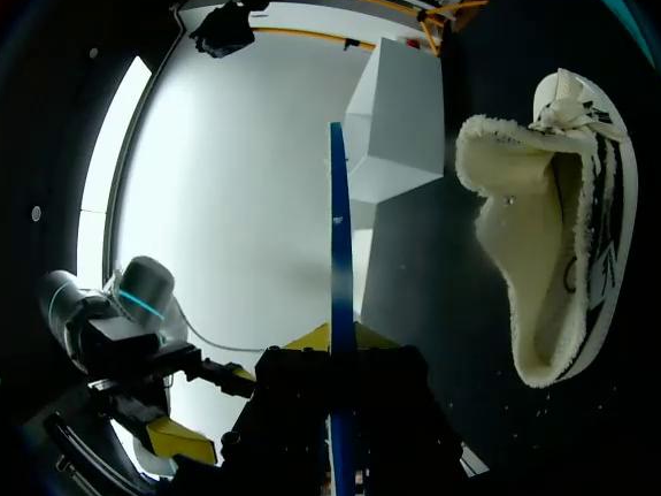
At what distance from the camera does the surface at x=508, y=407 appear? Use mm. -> 160 mm
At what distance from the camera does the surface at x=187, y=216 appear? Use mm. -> 1506 mm
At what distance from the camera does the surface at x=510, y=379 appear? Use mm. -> 173 mm
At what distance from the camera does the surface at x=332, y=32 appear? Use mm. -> 1530 mm
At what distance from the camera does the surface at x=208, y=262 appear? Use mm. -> 1540 mm
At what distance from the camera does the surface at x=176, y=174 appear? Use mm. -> 1476 mm
